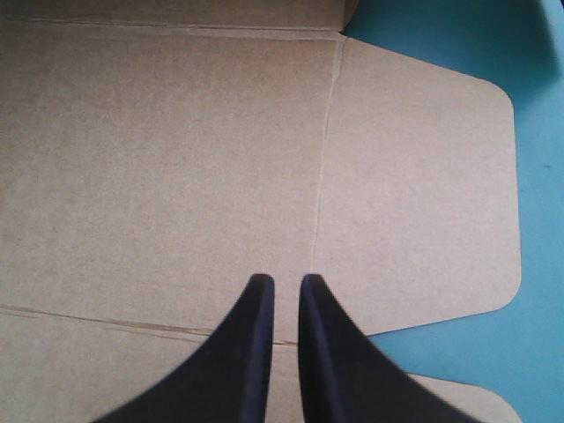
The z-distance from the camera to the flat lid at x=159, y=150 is 24.8 cm.
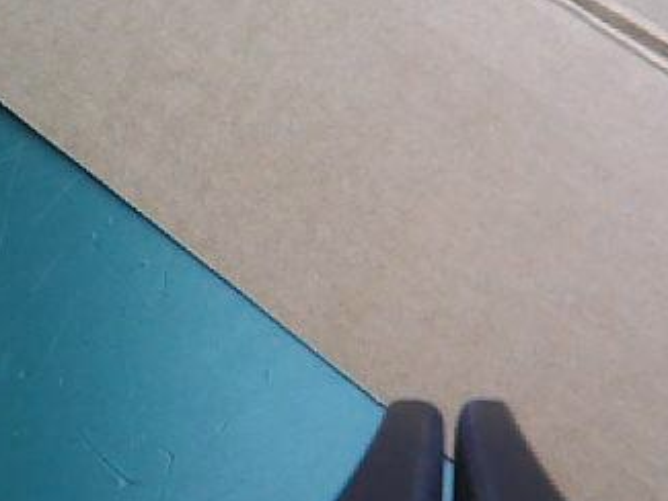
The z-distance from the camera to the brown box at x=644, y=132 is 24.2 cm.
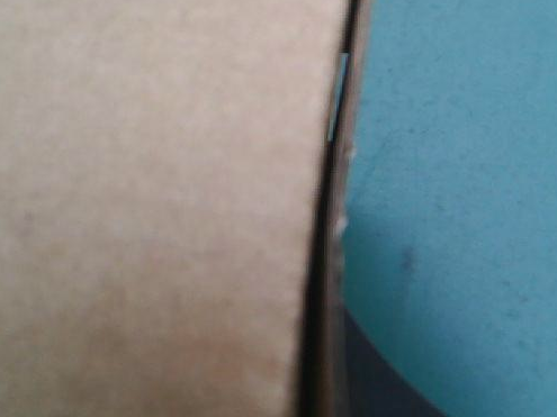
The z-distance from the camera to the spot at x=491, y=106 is 24.0 cm.
